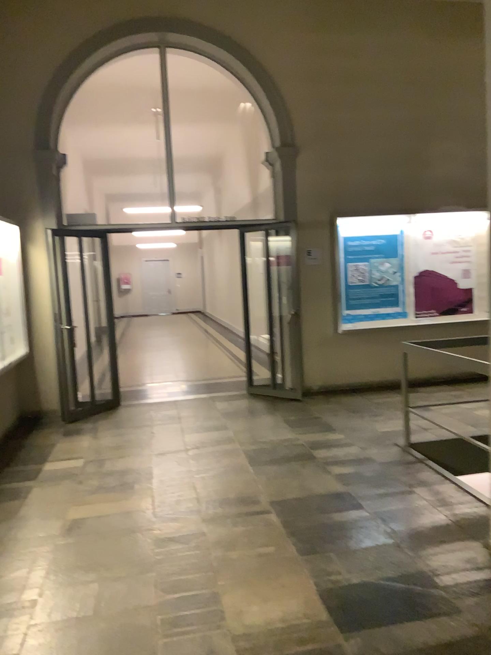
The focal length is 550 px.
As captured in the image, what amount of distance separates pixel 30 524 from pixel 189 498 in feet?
3.40

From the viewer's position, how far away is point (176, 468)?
4.39 meters

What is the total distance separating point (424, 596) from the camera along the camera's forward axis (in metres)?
2.56

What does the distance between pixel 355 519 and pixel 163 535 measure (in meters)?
1.18

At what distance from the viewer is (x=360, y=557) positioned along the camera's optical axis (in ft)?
9.61

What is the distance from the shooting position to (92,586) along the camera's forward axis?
2.79 metres

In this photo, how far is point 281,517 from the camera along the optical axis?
11.3 feet

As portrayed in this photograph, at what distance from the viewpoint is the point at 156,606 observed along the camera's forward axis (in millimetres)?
2594

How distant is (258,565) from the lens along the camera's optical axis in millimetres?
2896

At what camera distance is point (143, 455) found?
474 centimetres

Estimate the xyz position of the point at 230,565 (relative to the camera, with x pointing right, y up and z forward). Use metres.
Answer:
(-0.08, -1.31, 2.91)

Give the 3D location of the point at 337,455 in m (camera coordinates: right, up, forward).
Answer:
(0.77, -1.12, 4.51)

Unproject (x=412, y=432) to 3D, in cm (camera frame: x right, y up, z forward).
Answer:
(149, -100, 487)

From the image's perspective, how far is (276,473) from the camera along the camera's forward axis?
4195 mm
